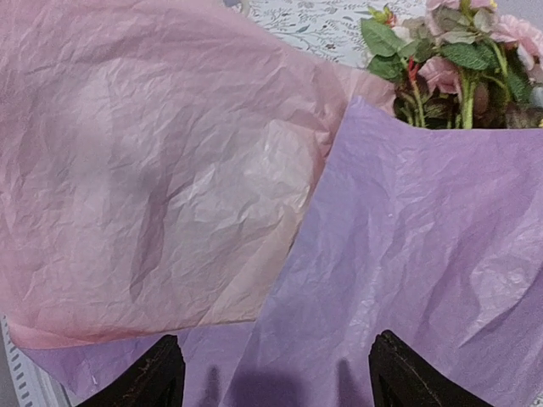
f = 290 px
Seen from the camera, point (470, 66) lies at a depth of 6.8 inches.
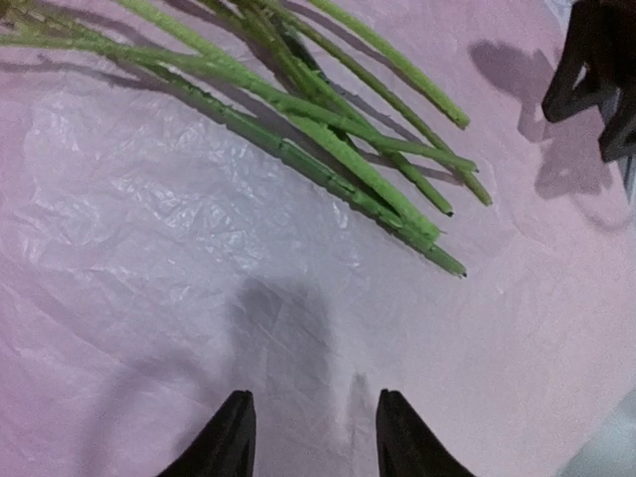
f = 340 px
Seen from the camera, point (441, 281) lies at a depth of 5.8 inches.
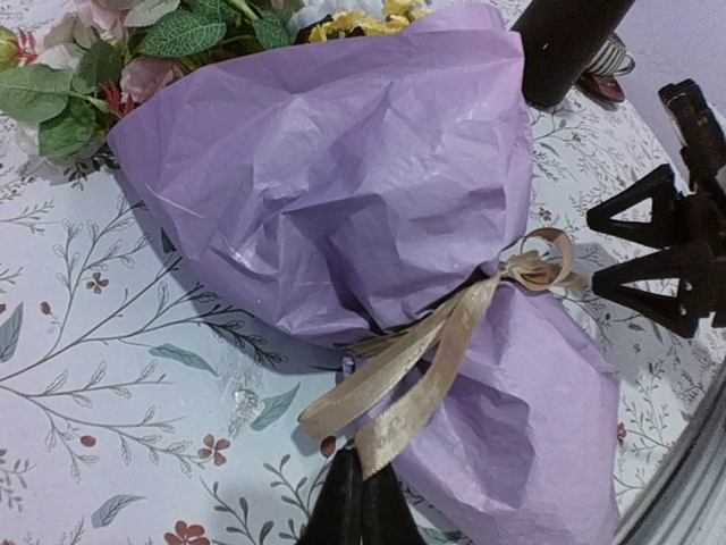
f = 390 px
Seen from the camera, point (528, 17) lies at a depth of 12.4 inches.
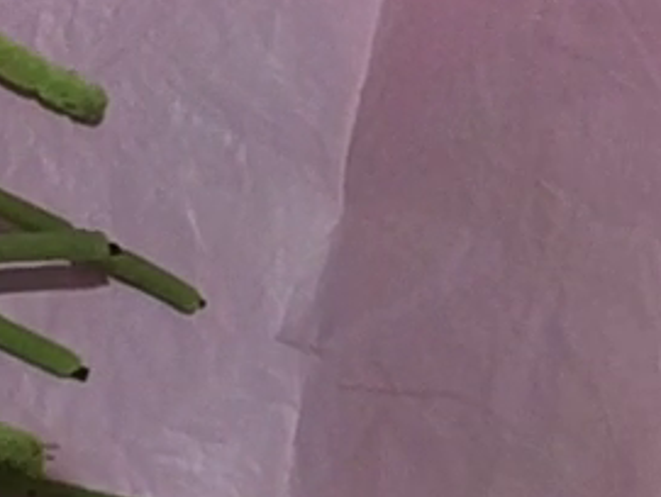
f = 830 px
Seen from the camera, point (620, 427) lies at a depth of 4.8 inches.
